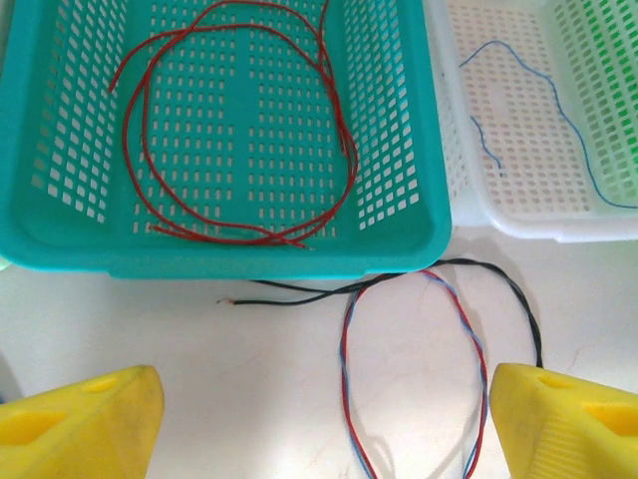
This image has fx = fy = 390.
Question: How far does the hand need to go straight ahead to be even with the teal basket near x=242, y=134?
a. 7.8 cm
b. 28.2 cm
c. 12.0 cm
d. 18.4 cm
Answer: b.

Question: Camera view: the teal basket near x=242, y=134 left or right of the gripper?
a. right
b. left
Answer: b.

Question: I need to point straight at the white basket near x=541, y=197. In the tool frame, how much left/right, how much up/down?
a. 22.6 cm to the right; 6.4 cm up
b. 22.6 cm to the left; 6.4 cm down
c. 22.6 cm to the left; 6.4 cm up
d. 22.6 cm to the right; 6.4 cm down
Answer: d.

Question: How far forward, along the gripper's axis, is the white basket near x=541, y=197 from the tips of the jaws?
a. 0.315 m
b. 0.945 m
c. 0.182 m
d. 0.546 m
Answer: a.

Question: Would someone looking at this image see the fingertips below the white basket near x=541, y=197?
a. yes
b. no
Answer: a.

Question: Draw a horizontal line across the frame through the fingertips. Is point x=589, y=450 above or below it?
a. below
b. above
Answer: a.

